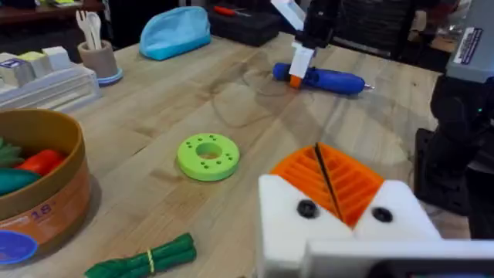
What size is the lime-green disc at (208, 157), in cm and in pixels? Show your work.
True size: about 8.5 cm
Opposite edges: (177, 157), (238, 157)
Apparent size = 238 - 177 = 61 px
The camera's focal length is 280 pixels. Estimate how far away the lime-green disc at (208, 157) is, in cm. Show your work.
Distance from the camera = focal length * true size / apparent size = 280 * 8.5 / 61 = 39.0 cm
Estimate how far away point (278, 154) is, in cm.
44.5
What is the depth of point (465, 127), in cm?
35.9
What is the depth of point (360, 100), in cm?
62.3
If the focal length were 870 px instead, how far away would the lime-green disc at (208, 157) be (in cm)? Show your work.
Distance from the camera = focal length * true size / apparent size = 870 * 8.5 / 61 = 121.2 cm
